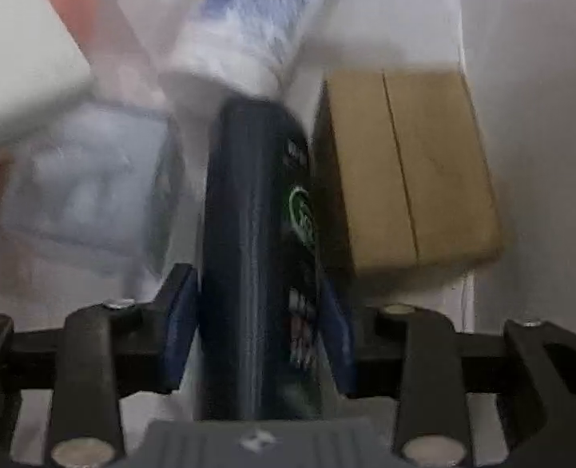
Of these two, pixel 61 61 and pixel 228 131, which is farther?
pixel 228 131

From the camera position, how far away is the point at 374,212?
15.9cm

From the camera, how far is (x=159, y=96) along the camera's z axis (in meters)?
0.228

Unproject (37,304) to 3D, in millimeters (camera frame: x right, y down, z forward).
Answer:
(-90, 28, 205)

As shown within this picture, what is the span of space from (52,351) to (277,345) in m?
0.055

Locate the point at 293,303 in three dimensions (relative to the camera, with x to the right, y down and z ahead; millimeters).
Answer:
(1, 16, 139)

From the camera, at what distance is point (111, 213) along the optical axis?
0.170 m

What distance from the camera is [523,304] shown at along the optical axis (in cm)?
16.7

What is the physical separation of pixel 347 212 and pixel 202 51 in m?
0.087

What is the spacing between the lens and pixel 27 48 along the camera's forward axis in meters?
0.128

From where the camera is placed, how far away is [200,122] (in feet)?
0.726

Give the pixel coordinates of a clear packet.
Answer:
(95, 192)

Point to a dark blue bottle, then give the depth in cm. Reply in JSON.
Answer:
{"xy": [262, 233], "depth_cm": 14.3}

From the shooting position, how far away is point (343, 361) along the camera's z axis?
0.358 feet

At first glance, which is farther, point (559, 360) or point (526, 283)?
point (526, 283)

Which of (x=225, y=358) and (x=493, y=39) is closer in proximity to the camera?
(x=225, y=358)

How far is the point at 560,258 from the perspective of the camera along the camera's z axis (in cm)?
14.6

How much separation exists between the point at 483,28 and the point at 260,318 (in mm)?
150

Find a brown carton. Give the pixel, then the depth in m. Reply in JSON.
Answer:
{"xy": [411, 161], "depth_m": 0.163}

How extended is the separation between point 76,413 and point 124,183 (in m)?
0.114
